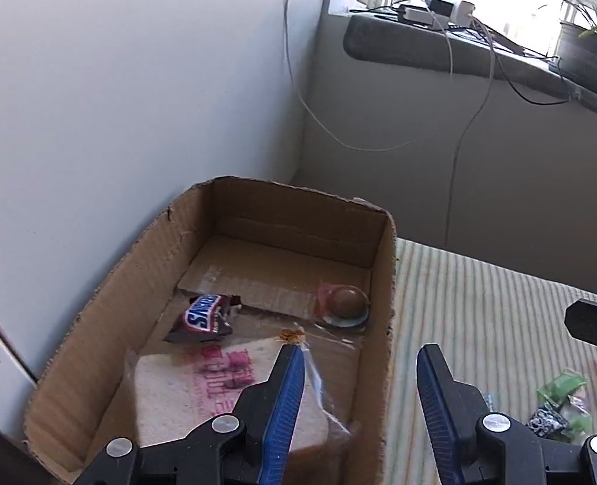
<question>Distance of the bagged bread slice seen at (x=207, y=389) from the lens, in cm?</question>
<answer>18.1</answer>
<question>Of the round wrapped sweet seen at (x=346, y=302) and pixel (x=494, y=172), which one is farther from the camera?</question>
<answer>pixel (x=494, y=172)</answer>
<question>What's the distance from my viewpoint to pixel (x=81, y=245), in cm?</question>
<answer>19.6</answer>
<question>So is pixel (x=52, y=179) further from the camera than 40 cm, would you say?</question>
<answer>nope</answer>
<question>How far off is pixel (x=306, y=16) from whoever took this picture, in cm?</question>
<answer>48.1</answer>
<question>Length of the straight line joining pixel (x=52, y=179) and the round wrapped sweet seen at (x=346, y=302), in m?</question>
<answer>0.214</answer>
